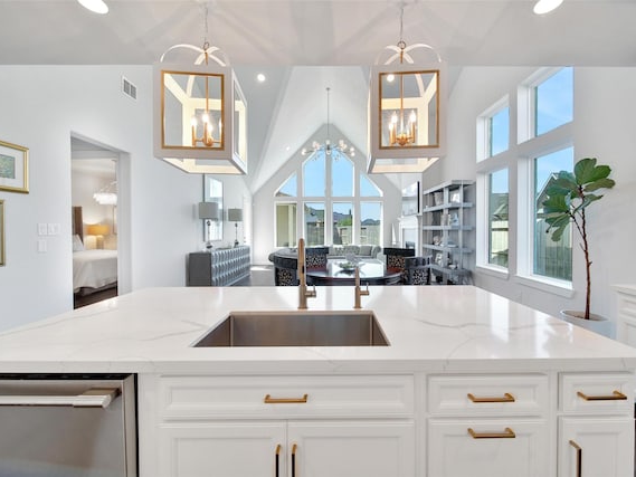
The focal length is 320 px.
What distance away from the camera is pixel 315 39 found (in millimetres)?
2072

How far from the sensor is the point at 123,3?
1.82 m

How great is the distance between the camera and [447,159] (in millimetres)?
6316

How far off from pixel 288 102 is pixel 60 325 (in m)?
6.54

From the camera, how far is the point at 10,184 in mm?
2626

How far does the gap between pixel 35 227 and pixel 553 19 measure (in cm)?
414

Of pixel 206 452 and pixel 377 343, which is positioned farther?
pixel 377 343

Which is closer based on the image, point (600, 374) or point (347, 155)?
point (600, 374)

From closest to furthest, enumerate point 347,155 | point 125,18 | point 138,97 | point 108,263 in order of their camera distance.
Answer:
point 125,18 < point 138,97 < point 108,263 < point 347,155

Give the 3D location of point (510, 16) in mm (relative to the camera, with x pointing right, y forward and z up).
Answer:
(1127, 1789, 1299)

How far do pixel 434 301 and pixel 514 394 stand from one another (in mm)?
749

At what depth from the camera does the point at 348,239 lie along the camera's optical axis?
10313 millimetres

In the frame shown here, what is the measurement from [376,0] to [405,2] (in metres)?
0.16

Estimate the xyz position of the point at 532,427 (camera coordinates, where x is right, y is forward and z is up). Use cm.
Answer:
(64, 91, -56)

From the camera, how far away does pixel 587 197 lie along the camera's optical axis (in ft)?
8.02

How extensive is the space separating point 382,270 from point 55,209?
353 cm

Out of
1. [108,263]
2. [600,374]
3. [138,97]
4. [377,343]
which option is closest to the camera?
[600,374]

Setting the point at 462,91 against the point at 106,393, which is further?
the point at 462,91

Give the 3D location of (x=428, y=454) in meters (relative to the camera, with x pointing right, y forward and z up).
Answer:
(0.33, 0.93, -0.65)

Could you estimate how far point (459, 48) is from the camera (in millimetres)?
2102

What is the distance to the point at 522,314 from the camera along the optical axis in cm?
136

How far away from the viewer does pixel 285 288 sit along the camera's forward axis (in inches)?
79.2

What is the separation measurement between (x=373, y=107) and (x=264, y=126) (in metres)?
5.99
